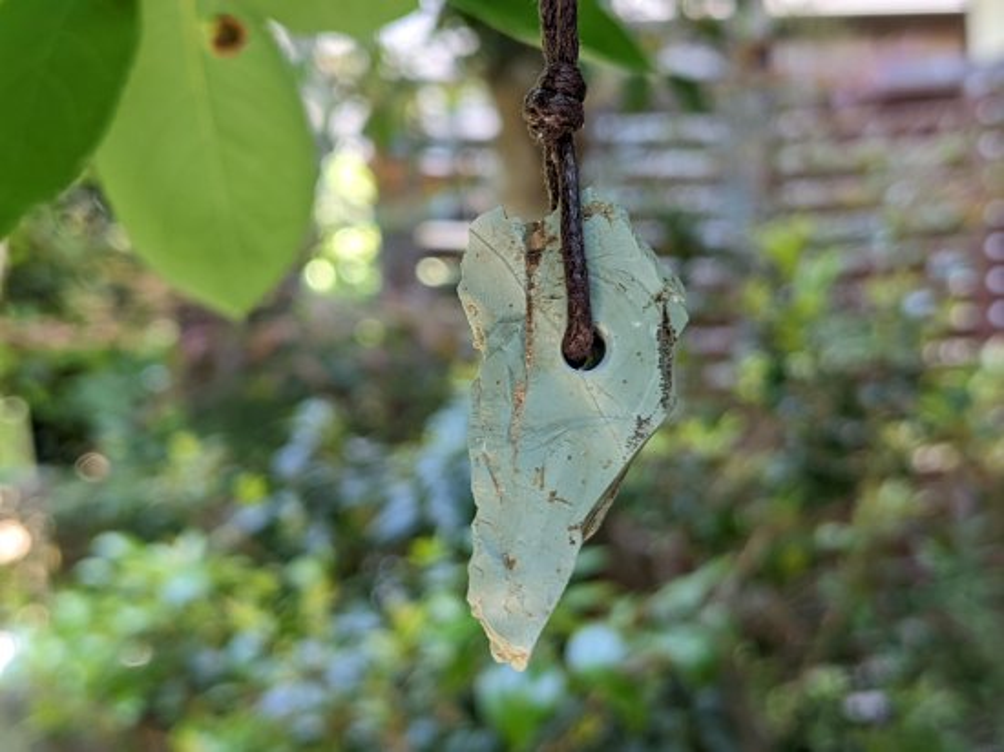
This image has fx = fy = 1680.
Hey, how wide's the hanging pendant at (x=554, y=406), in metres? approximately 0.018 metres
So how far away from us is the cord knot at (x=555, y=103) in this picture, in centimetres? approximately 15.9 centimetres
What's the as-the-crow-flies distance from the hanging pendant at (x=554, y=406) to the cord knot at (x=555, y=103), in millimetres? approximately 29 millimetres
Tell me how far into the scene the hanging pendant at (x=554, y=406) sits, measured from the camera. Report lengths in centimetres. approximately 16.1 centimetres
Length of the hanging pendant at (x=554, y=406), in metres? approximately 0.046 metres
